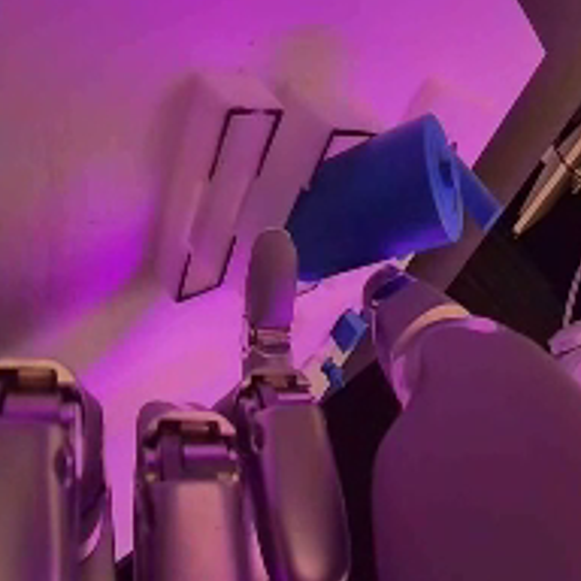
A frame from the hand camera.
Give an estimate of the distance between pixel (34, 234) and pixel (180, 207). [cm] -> ~4 cm.
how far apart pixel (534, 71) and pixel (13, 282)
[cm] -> ~34 cm.
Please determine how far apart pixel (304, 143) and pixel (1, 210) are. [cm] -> ~8 cm.
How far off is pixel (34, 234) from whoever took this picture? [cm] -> ~9 cm.
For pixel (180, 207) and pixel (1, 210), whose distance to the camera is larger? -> Pixel (180, 207).
